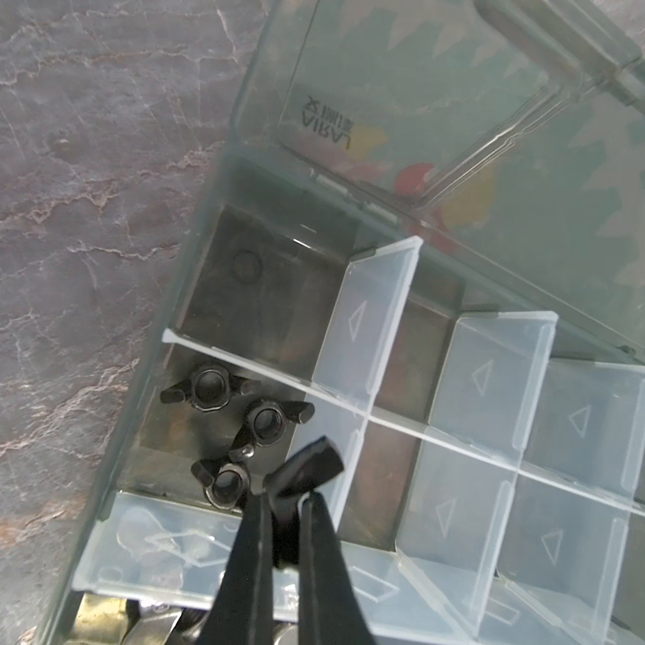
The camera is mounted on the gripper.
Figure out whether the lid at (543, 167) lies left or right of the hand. right
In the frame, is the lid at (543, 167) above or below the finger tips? above
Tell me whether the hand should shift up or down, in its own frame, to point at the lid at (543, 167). up
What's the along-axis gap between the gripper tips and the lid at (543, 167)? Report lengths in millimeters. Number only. 174
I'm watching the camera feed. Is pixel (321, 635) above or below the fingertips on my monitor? below
